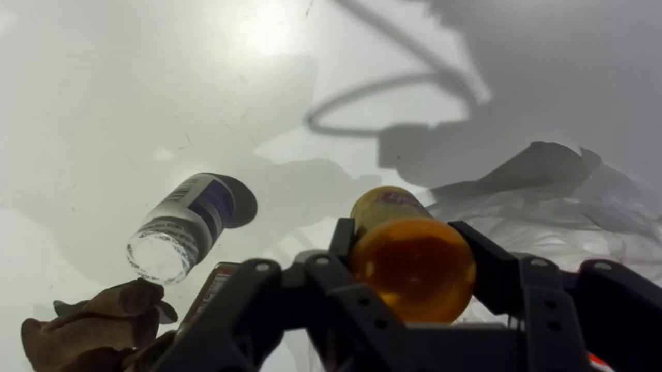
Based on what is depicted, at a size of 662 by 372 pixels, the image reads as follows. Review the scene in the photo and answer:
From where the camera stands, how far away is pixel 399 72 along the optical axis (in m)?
0.255

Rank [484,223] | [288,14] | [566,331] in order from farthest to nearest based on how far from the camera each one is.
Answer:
[484,223], [288,14], [566,331]

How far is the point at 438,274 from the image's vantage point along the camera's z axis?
137mm

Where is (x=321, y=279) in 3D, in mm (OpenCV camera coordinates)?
(-3, 28, 115)

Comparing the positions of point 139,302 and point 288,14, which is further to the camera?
point 139,302

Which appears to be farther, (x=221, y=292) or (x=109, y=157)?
(x=109, y=157)

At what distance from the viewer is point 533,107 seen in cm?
25.8

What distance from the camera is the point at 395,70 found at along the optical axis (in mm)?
255

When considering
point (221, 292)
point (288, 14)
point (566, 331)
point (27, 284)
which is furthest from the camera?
point (27, 284)

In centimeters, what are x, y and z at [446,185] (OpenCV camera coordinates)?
(8.5, -0.2, 28.6)

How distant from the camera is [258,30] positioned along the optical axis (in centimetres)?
25.1

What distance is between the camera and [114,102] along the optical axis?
280 millimetres

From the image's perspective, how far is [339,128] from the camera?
0.274 meters

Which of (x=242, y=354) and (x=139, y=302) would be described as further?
(x=139, y=302)

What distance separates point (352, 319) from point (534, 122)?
9.12 inches

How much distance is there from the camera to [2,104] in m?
0.289

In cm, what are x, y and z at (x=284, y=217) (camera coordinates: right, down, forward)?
(-3.9, 2.3, 30.7)

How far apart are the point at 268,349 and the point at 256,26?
0.684 ft

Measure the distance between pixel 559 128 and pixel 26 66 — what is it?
38.1 cm

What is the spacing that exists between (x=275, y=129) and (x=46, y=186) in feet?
0.666

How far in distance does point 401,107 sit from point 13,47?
279 mm

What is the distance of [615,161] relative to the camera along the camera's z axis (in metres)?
0.270

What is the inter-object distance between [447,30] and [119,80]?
9.04 inches
